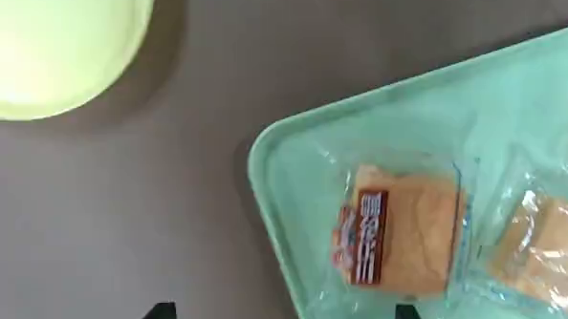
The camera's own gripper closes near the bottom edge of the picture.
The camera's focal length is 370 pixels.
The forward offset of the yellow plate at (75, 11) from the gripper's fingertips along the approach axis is 4.3 in.
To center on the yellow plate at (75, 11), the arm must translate left.
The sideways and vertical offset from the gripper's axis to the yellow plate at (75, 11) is 5.9 in to the left and 6.2 in up.
